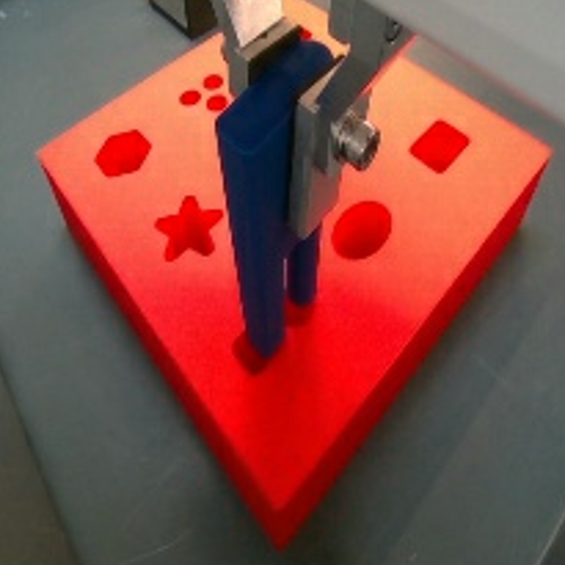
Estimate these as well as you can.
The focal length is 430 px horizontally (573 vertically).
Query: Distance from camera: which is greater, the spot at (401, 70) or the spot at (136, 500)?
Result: The spot at (401, 70)
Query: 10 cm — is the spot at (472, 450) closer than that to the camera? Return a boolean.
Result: False
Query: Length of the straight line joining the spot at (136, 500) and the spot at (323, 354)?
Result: About 11.1 cm
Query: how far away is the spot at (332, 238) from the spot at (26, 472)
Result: About 18.0 cm
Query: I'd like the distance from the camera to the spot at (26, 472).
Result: About 20.7 cm
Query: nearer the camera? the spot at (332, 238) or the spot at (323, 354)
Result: The spot at (323, 354)
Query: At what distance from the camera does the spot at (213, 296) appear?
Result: About 21.4 cm
